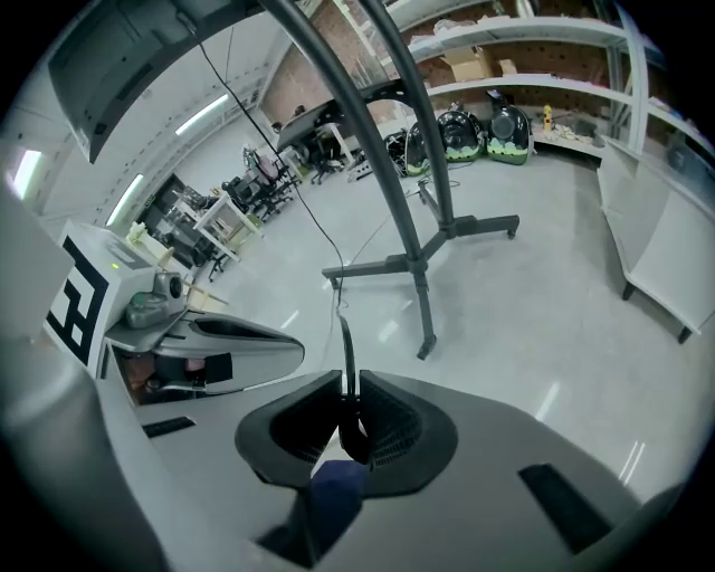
Order the surface at 447,216 and the surface at 487,197 by distance to the camera: which is closest?
The surface at 447,216.
Is the surface at 412,202 in front of the surface at 217,231, as seen from the camera?
Yes.
Verify: the surface at 232,397 has smaller depth from the camera than the surface at 231,192.
Yes.
Please estimate how far the surface at 447,216 lies from the surface at 355,287.
48 cm.
Report the point-to-point distance between the surface at 217,231 and the surface at 232,397.
344 cm.
